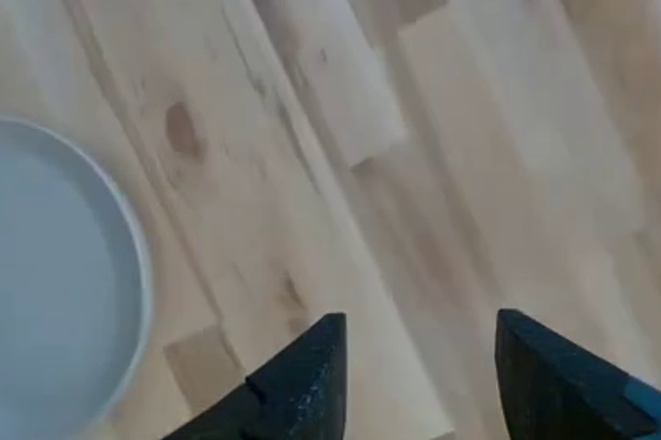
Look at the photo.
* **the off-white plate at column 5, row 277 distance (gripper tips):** 30.8 centimetres
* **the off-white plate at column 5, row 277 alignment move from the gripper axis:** left: 22.8 centimetres, down: 7.5 centimetres
